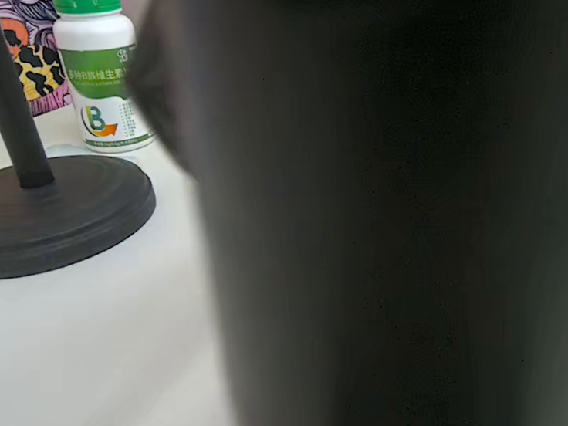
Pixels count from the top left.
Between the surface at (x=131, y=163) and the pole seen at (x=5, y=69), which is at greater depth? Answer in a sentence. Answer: From the camera's viewpoint, the farther of the surface at (x=131, y=163) and the pole seen at (x=5, y=69) is the surface at (x=131, y=163).
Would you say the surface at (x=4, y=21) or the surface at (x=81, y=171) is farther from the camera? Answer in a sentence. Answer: Seen from the camera, of the surface at (x=4, y=21) and the surface at (x=81, y=171) the further one is the surface at (x=4, y=21).
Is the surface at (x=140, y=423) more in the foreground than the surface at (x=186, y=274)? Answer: Yes
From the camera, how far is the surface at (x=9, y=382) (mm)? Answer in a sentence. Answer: From where the picture was taken, the surface at (x=9, y=382) is about 243 mm away.
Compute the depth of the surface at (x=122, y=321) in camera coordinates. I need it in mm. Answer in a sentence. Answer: The range from the camera to the surface at (x=122, y=321) is 267 mm.
